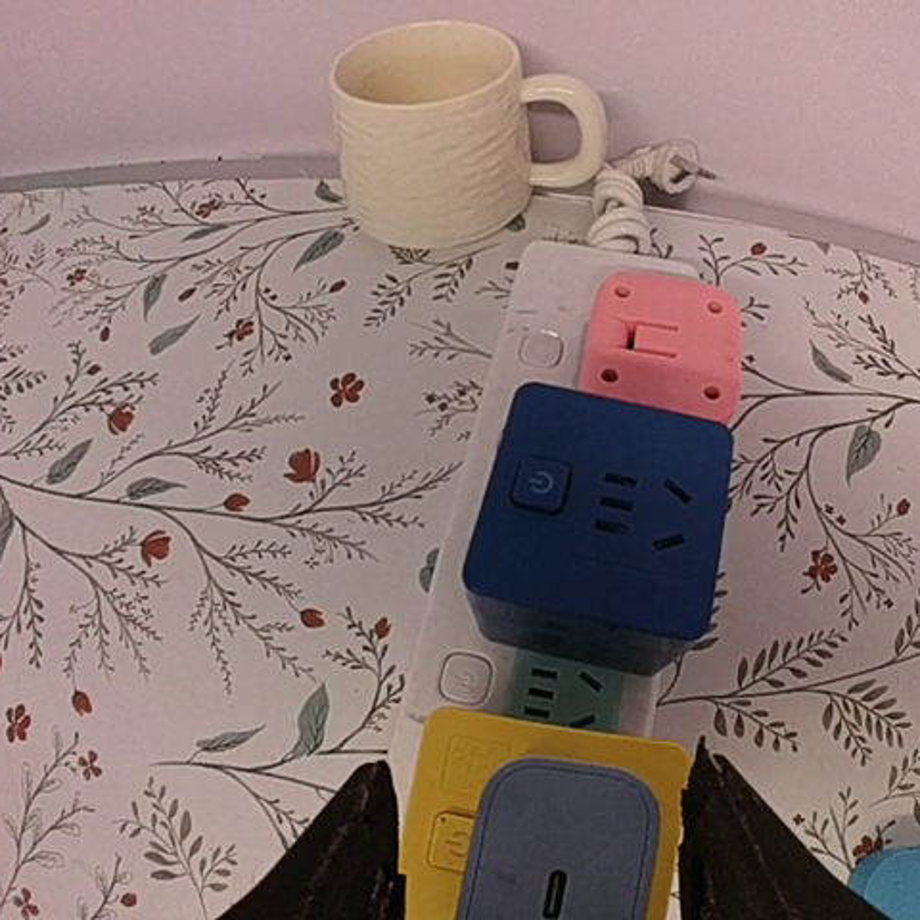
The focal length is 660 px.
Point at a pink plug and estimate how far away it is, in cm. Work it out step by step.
Pixel: (664, 345)
Edge pixels: (589, 325), (740, 358)
Size in pixels = sqrt((740 - 589)^2 + (358 - 325)^2) = 155 px
True size: about 5.7 cm
Distance from the camera = focal length * true size / size in pixels = 660 * 5.7 / 155 = 24.3 cm
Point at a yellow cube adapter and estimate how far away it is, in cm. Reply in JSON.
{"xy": [466, 746], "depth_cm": 12.9}
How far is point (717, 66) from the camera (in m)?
0.283
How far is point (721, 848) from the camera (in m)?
0.073
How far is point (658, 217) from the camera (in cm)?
32.8
